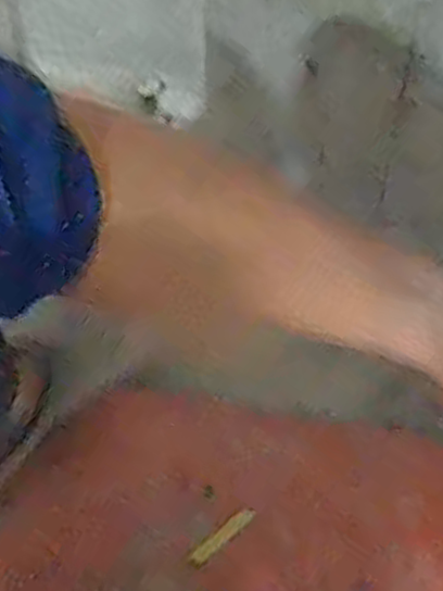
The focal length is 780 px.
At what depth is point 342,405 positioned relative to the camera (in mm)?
716

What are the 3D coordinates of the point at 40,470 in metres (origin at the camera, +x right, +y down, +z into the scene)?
(-0.160, 0.156, 0.678)

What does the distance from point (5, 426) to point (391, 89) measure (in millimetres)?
437

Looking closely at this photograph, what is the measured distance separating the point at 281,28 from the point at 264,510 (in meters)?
0.410

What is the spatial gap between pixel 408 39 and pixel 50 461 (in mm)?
461

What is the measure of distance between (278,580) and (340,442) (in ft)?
0.449

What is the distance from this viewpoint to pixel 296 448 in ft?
2.298

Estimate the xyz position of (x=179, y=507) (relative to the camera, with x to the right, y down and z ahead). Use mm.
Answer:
(-38, 191, 680)

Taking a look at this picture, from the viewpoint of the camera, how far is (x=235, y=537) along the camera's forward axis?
669mm

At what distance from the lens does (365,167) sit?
2.491ft

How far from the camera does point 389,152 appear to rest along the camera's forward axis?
74.3 centimetres

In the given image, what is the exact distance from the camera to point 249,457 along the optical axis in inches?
27.46

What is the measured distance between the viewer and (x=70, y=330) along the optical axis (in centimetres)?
69.9

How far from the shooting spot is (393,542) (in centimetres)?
66.4

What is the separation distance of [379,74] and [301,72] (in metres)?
0.069

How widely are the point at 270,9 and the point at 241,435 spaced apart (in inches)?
14.22

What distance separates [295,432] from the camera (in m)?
0.706

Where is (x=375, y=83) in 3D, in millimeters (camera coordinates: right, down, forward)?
(129, -175, 674)
